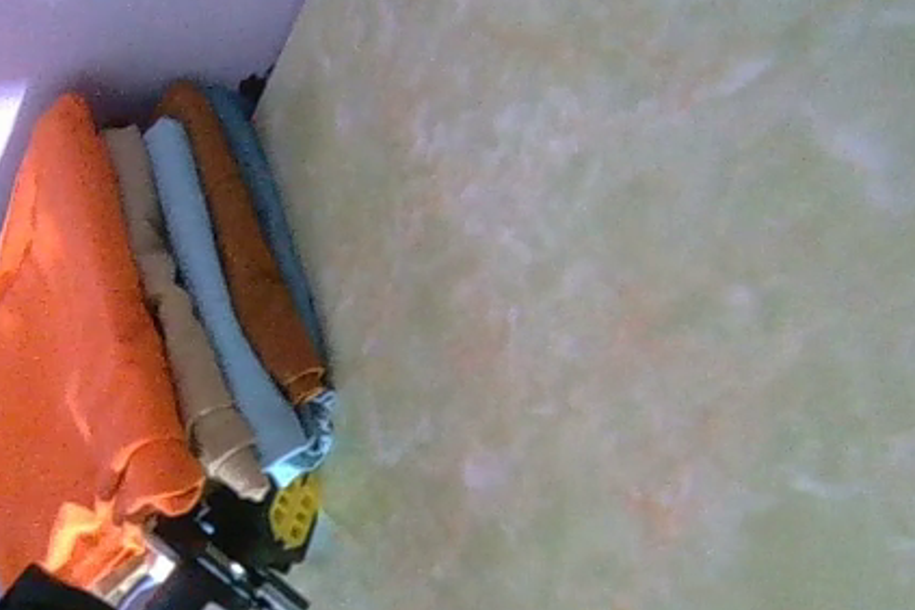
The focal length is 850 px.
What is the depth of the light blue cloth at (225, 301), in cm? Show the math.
Actual size ≈ 24.0 cm
Endpoints: (147, 129), (302, 472)
Size in the image = sqrt((302 - 147)^2 + (472 - 129)^2) = 376 px
Distance from the camera = focal length * actual size / size in the image = 850 * 24.0 / 376 = 54.3 cm
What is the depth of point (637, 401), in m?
0.32
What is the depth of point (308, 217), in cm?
53.3
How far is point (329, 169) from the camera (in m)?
0.50
